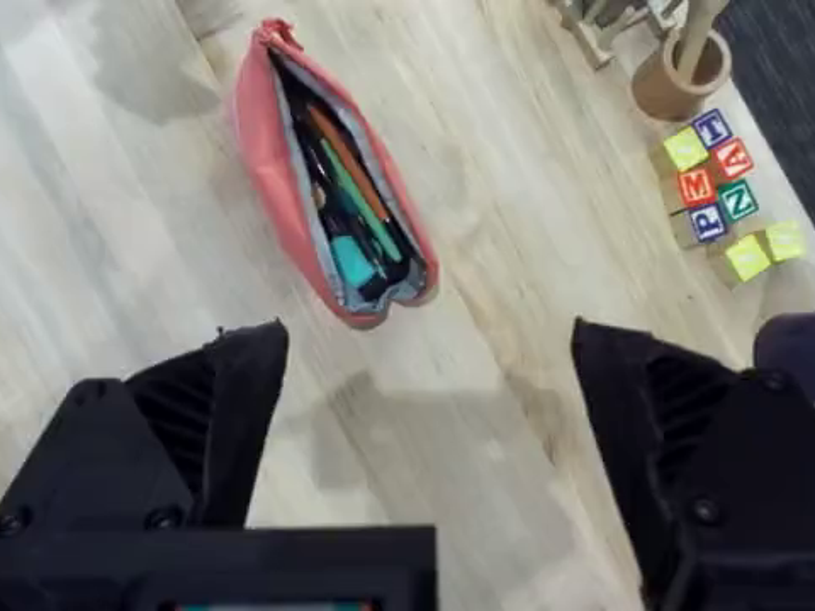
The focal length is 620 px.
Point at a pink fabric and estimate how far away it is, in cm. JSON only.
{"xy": [258, 121], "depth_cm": 43.1}
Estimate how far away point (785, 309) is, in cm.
54.7
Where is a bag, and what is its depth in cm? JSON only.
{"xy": [314, 155], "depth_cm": 46.9}
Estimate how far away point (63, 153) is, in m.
0.491
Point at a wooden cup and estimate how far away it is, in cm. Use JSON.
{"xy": [669, 99], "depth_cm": 51.2}
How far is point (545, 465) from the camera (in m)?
0.511
